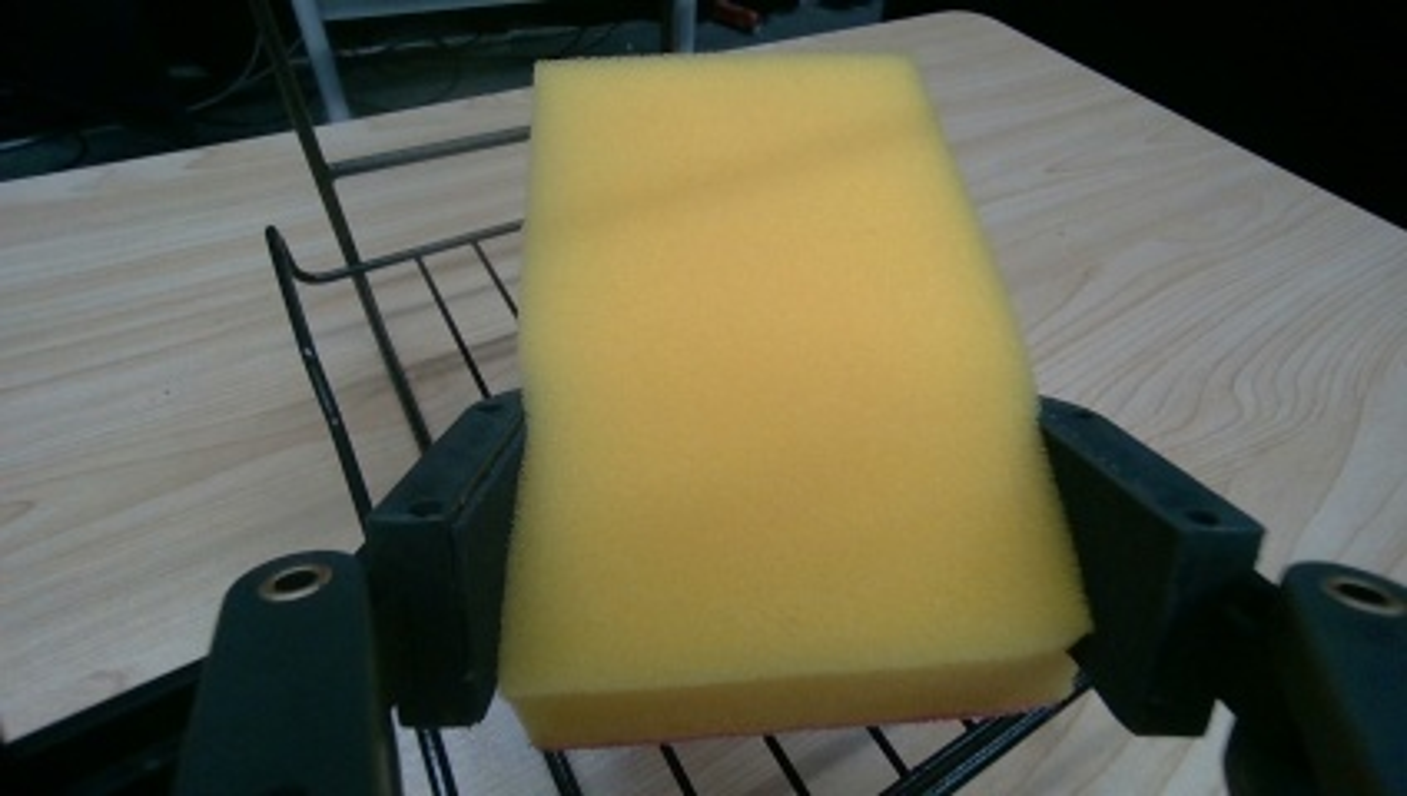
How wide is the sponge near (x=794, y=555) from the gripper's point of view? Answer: About 65 millimeters
